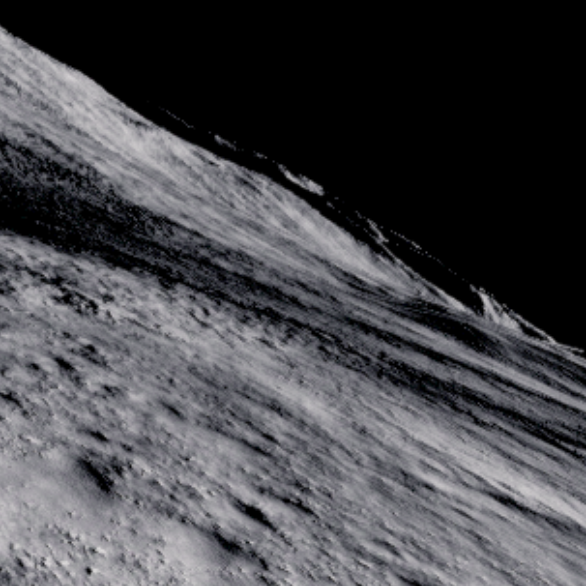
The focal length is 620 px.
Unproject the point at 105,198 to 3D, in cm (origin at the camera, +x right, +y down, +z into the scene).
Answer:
(-2375, -1134, 8462)

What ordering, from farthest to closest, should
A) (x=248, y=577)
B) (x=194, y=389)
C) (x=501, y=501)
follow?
(x=501, y=501)
(x=194, y=389)
(x=248, y=577)

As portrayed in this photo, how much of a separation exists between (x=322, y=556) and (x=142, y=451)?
281 cm

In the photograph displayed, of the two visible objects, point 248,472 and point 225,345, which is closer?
point 248,472

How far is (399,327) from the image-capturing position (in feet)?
227

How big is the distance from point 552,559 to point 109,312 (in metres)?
14.8

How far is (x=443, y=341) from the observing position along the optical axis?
78349 millimetres

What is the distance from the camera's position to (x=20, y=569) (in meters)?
4.47

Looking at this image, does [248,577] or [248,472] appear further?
[248,472]

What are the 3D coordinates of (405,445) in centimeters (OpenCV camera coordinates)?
(312, 427, 1645)

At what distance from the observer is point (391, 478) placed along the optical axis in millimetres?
11937

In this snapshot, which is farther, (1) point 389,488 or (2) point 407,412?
(2) point 407,412

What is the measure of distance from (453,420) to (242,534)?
66.1ft

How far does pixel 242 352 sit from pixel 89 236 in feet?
112

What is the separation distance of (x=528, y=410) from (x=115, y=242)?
117ft

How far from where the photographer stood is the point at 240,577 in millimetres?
5574

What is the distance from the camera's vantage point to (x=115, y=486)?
6.62 m

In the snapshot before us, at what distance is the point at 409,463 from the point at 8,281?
12.8 metres

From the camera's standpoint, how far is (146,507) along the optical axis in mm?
6367

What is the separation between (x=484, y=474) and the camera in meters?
16.8

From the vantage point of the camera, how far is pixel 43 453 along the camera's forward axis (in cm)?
682

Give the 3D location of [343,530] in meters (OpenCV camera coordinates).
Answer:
(0.68, 3.21, 7.87)

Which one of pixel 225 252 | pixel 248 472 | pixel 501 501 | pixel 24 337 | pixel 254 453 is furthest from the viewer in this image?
pixel 225 252
